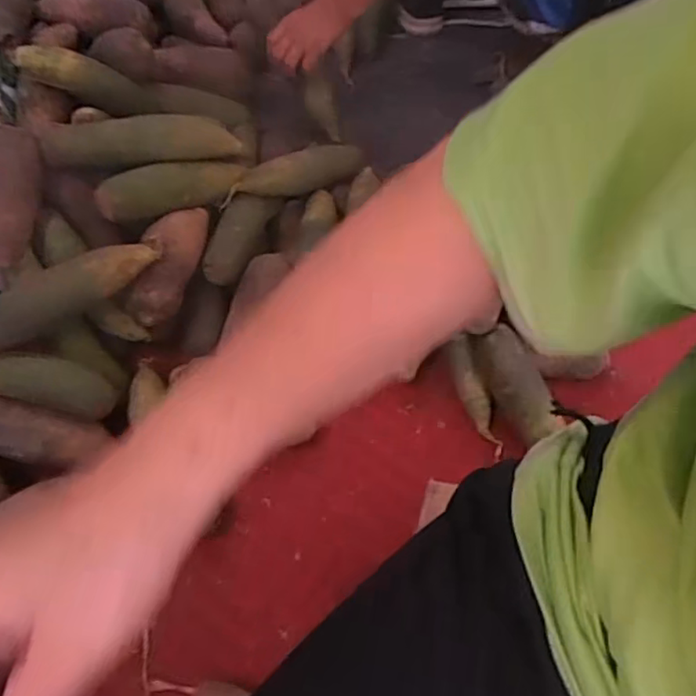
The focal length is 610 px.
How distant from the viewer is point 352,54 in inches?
45.02

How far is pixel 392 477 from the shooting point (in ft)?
2.302

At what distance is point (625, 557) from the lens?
25.3 centimetres

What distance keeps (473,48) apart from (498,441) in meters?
0.885

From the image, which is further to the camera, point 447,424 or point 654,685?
point 447,424

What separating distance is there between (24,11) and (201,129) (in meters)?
0.413

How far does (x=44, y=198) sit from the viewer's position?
2.381 feet

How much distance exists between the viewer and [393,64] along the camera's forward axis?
3.824 feet

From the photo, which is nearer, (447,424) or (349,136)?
(447,424)

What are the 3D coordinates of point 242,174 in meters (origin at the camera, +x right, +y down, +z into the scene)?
(-0.134, -0.220, 0.777)

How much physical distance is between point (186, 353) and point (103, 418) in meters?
0.129

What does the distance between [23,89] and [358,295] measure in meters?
0.727

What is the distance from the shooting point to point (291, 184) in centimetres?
79.1

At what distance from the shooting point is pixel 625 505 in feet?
0.857

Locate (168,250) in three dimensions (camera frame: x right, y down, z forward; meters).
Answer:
(-0.202, -0.110, 0.689)

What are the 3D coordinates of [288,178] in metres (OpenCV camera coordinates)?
(-0.077, -0.218, 0.786)

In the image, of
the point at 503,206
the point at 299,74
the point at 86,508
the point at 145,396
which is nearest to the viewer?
the point at 86,508

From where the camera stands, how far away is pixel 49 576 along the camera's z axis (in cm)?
20.9

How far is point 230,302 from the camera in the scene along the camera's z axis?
75.2 cm

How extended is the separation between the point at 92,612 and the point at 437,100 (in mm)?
1117

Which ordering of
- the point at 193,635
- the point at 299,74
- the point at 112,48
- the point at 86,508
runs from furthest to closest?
the point at 299,74 → the point at 112,48 → the point at 193,635 → the point at 86,508

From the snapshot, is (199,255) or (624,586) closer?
(624,586)

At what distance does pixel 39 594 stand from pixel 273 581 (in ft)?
1.498
